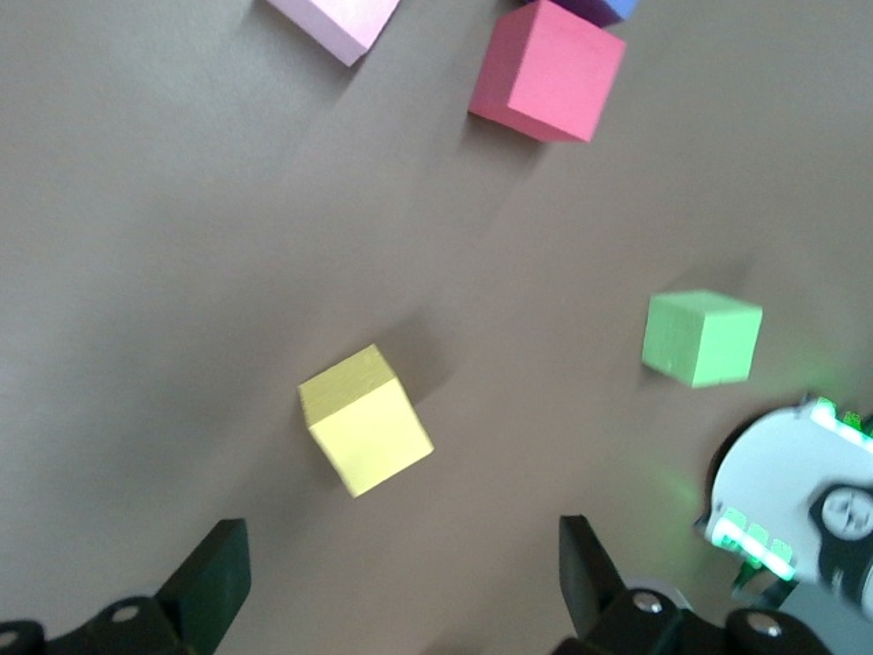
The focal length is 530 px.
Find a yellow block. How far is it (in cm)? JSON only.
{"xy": [362, 419], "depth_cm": 32.4}
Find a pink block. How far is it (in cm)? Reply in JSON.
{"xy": [550, 67], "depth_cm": 29.5}
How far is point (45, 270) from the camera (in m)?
0.295
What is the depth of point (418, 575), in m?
0.457
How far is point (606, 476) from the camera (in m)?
0.496
